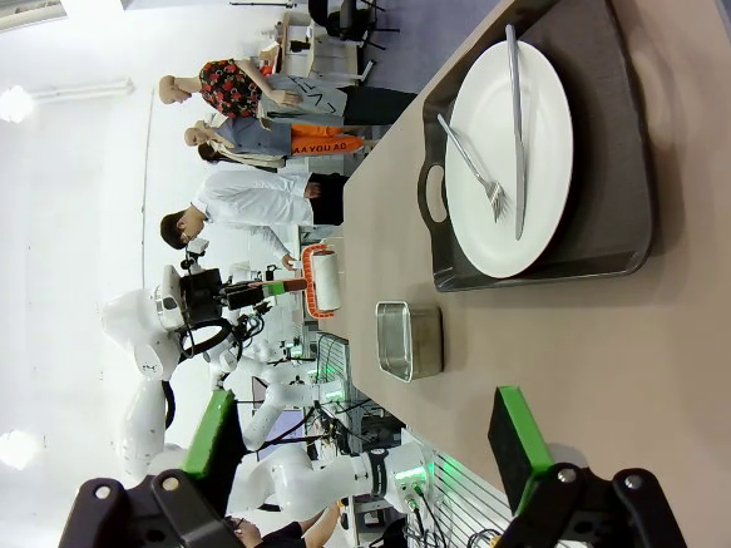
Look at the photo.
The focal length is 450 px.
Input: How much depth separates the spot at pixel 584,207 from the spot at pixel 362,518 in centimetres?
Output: 189.8 cm.
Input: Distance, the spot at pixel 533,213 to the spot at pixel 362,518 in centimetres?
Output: 232.6 cm.
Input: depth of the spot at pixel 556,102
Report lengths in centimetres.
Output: 37.8 cm.
